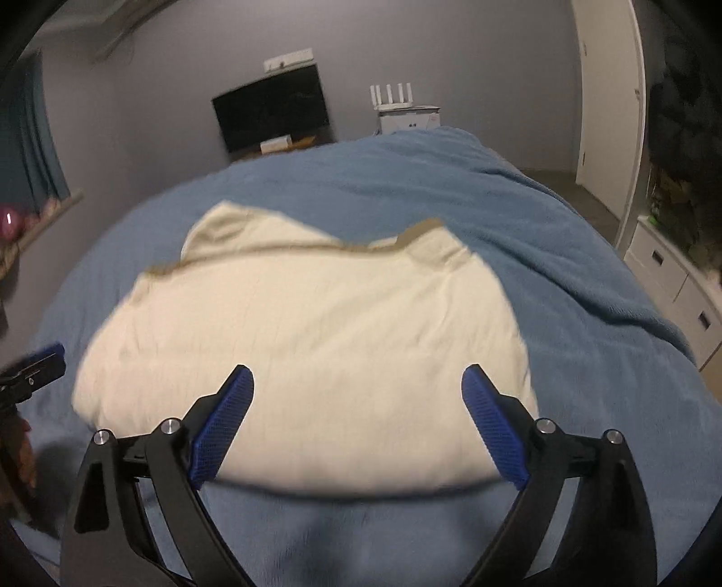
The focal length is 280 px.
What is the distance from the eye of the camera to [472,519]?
149 millimetres

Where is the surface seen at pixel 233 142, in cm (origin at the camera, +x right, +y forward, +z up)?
(-86.7, 158.6, 105.9)

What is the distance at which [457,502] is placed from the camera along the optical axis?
16.4cm

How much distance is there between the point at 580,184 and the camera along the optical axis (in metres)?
1.701

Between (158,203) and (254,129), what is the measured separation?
93.1 centimetres

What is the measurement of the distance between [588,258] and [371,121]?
171.2cm

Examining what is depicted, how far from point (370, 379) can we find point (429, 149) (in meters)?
0.686

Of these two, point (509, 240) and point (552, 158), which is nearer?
point (509, 240)

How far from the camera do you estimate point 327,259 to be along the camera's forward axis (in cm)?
32.0

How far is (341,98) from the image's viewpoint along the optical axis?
4.869 ft

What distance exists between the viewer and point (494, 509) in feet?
0.497

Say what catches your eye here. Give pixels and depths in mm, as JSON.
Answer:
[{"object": "dark TV screen", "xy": [275, 113], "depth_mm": 1474}, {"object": "fuzzy blue blanket", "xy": [497, 203], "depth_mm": 435}, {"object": "white router", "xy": [392, 106], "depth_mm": 1504}]

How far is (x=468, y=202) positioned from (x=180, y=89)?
2.292 meters

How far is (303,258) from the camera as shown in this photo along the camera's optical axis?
1.061 feet

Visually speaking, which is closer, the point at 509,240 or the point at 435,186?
the point at 509,240

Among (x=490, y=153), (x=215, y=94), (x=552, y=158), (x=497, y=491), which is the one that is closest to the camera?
(x=497, y=491)

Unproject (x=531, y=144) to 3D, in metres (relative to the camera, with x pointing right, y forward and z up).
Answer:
(1.350, 1.623, 1.172)

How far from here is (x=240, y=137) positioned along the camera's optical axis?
1.567 meters
